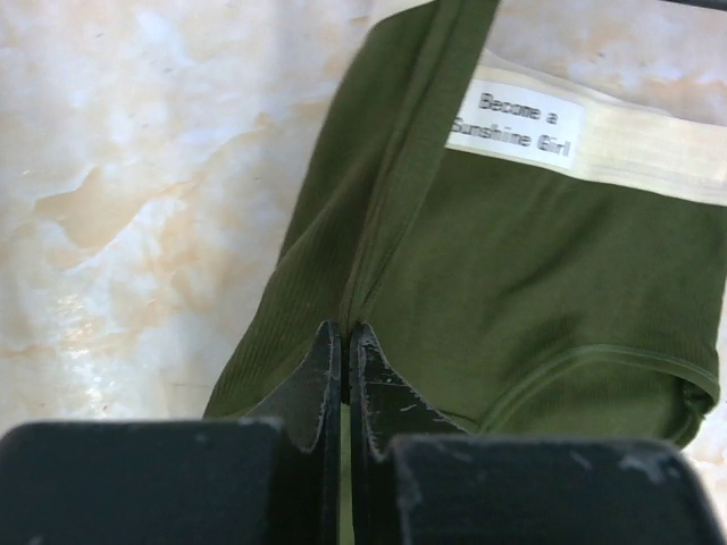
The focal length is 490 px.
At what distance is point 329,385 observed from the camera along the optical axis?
0.09m

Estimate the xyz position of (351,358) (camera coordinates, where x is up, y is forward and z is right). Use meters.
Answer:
(-0.020, 0.112, -0.003)

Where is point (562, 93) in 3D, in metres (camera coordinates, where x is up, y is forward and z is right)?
(0.080, 0.220, 0.089)

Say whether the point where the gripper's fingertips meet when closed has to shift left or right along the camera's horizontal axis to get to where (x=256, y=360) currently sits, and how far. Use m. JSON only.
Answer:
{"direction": "left", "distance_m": 0.031}

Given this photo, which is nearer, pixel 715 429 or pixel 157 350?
pixel 157 350

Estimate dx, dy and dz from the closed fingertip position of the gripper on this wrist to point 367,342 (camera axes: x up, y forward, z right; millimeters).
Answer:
(2, -26, 6)

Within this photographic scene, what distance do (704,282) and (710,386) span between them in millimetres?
51

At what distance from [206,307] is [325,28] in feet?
0.42

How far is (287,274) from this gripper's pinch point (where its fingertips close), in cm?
3.0

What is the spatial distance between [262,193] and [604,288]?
0.16 metres

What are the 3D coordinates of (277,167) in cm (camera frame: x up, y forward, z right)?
(4.5, 20.8, -3.7)

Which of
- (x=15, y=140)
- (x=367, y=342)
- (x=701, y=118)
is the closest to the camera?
(x=367, y=342)

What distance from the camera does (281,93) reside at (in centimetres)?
20.6

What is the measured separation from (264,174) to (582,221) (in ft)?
0.48

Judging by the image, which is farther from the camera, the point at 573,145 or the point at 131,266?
the point at 573,145

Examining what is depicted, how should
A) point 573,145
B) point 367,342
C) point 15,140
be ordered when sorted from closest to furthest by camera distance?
point 367,342 < point 15,140 < point 573,145

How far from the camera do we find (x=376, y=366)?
10.7 cm

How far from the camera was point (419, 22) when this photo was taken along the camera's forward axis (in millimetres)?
179

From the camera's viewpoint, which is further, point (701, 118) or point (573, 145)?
point (701, 118)

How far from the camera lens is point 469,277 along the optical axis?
0.22 metres

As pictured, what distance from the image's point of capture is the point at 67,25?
0.617 ft

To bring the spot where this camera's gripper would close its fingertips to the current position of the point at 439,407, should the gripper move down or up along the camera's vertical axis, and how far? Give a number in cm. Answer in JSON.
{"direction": "down", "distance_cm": 4.1}

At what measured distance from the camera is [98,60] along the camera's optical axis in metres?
0.19

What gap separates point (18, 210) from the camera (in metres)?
0.19

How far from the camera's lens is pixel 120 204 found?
0.647 ft

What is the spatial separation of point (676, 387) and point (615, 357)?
0.04 metres

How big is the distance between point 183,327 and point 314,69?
12.3cm
